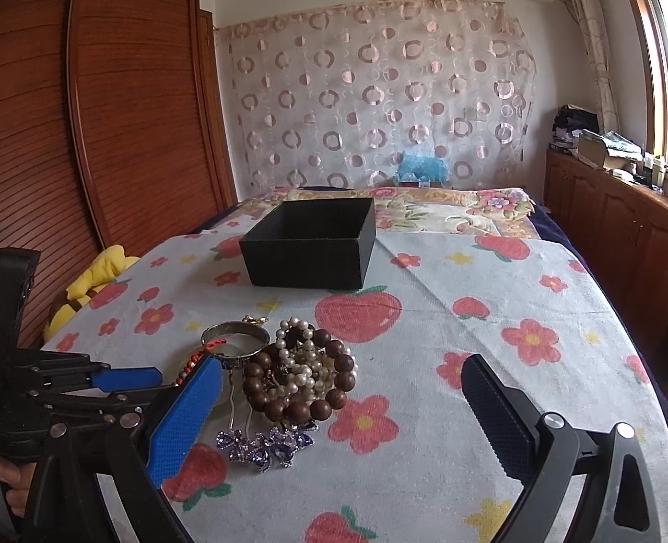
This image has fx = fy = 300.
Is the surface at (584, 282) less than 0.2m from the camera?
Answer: no
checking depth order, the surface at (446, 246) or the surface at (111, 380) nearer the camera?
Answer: surface at (111, 380)
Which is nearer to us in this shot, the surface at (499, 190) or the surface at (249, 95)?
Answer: surface at (499, 190)
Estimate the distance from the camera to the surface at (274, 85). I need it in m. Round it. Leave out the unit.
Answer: 1.9
